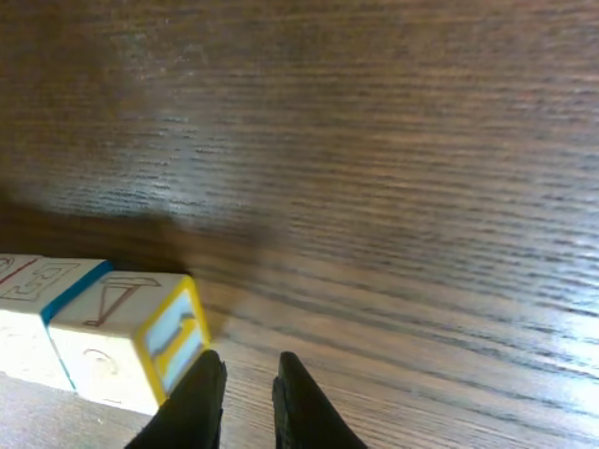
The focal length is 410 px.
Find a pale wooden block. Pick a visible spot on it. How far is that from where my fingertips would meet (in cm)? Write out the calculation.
Where the fingertips would meet: pixel (245, 371), depth ~ 9.5 cm
Pale wooden block: pixel (129, 332), depth ~ 10.2 cm
Forward = object depth - fingertip depth = 10.2 - 9.5 = 0.7 cm
Right of the fingertips ~ -2.9 cm
Down from the fingertips ~ -0.7 cm
Total distance = sqrt(forward**2 + right**2 + down**2) = sqrt(0.7**2 + (-2.9)**2 + (-0.7)**2) = 3.1 cm
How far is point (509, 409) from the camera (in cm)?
10.3
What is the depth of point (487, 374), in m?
0.101
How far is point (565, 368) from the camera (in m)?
0.093
